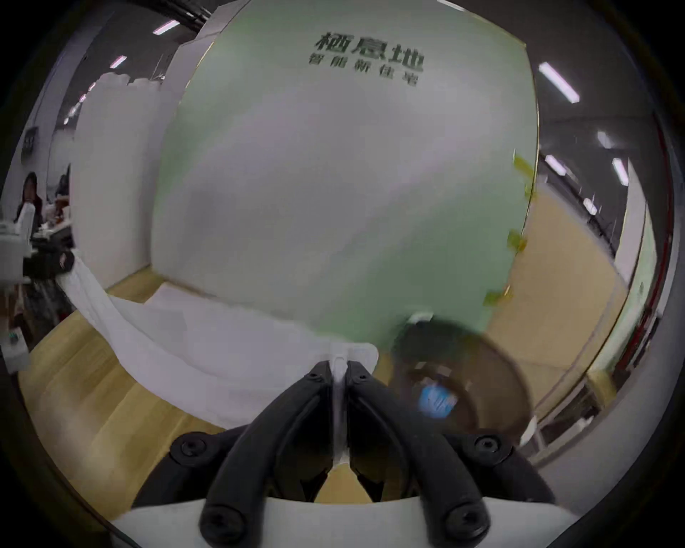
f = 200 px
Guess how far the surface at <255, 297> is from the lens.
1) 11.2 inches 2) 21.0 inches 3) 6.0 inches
2) 21.0 inches

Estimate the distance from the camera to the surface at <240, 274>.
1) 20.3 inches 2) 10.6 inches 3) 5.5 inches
1) 20.3 inches

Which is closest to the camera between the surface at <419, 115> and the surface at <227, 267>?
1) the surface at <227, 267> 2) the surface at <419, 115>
2) the surface at <419, 115>

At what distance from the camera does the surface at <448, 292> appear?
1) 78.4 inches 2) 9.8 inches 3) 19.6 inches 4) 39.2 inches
3) 19.6 inches

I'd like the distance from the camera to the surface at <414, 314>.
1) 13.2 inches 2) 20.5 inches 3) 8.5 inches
2) 20.5 inches

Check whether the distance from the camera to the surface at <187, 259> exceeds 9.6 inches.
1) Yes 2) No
1) Yes

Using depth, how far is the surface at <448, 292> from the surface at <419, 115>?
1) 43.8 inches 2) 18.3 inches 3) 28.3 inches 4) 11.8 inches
2) 18.3 inches

